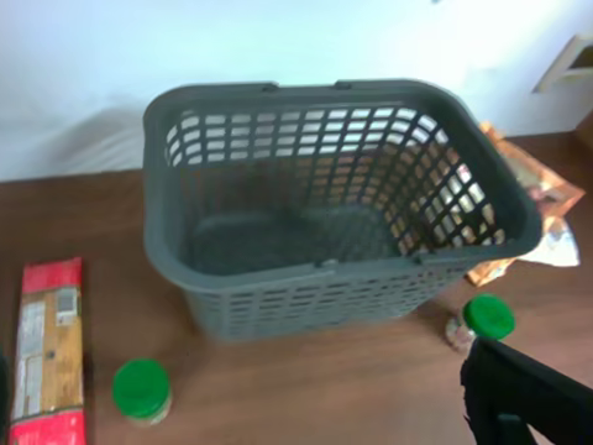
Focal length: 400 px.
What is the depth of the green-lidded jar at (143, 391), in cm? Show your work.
Real size ≈ 6.9 cm
Edges: (113, 391), (171, 391)
Size in pixels = 171 − 113 = 58 px
Distance from the camera = focal length × real size ÷ size in pixels = 400 × 6.9 ÷ 58 = 47.6 cm
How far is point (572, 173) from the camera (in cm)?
92.1
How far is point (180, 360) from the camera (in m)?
0.589
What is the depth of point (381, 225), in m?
0.730
